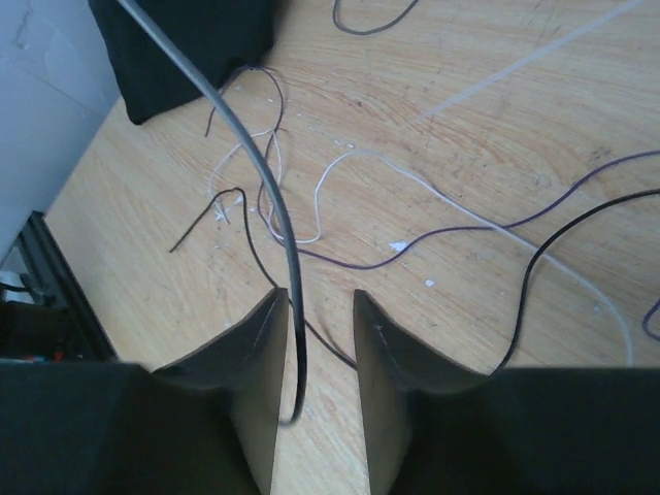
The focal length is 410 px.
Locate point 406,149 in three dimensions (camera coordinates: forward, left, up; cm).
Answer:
(30.9, -5.7, 7.7)

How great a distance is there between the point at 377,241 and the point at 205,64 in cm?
33.3

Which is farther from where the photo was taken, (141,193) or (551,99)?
(141,193)

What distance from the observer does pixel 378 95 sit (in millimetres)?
342

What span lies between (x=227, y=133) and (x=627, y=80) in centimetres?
35.7

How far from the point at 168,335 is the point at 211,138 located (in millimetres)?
220

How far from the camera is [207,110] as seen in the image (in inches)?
18.98

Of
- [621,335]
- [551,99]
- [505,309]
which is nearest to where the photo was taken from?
[621,335]

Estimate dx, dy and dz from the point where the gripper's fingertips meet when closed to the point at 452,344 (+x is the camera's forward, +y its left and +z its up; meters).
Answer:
(0.095, -0.078, -0.039)

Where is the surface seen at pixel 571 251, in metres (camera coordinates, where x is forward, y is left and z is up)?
(0.225, -0.134, -0.001)

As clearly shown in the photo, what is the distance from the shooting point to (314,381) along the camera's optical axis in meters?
0.287

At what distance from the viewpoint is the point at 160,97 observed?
51.9 cm

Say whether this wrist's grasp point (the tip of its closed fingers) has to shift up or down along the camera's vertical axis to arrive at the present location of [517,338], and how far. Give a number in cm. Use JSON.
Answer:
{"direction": "down", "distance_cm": 3.2}

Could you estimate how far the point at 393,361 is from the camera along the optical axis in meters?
0.082

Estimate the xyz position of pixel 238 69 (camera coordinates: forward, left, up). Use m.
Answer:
(0.472, 0.110, 0.212)

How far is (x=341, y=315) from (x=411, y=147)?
0.136 m

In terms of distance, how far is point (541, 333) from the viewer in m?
0.220

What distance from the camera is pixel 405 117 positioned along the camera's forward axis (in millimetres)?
318

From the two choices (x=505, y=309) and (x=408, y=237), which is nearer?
(x=505, y=309)

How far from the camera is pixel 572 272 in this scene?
22.1 centimetres

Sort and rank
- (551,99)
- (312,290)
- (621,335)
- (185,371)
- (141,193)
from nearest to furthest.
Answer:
1. (185,371)
2. (621,335)
3. (551,99)
4. (312,290)
5. (141,193)

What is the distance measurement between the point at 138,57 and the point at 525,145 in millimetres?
471

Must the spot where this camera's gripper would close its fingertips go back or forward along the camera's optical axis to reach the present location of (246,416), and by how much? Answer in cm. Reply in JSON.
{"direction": "back", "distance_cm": 8.4}

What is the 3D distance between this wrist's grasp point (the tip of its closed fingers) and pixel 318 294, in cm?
16.1

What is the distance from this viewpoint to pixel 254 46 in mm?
424

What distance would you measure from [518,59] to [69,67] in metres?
0.664

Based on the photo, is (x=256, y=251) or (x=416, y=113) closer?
(x=416, y=113)
